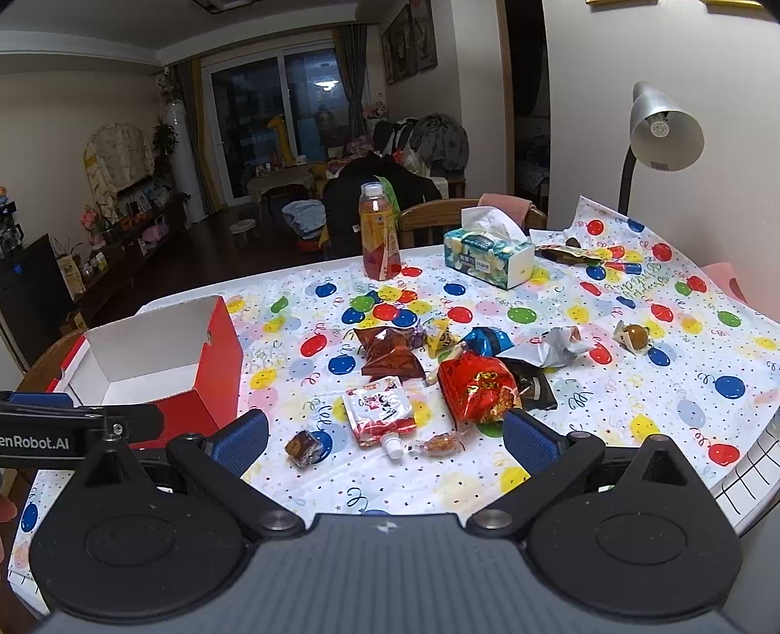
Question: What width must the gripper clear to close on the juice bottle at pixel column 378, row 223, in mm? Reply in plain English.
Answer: The width across the juice bottle at pixel column 378, row 223 works out to 64mm.

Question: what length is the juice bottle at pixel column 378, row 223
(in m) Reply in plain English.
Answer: Along its longest axis, the juice bottle at pixel column 378, row 223 measures 0.183m.

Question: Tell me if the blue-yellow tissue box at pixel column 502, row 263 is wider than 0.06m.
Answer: Yes.

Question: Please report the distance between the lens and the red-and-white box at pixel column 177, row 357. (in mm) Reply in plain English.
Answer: In camera coordinates, the red-and-white box at pixel column 177, row 357 has a depth of 516mm.

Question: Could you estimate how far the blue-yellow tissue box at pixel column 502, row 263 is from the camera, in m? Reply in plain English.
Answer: The blue-yellow tissue box at pixel column 502, row 263 lies at roughly 0.596m from the camera.

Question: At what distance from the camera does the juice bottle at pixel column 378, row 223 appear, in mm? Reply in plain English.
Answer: Relative to the camera, the juice bottle at pixel column 378, row 223 sits at a depth of 636mm.

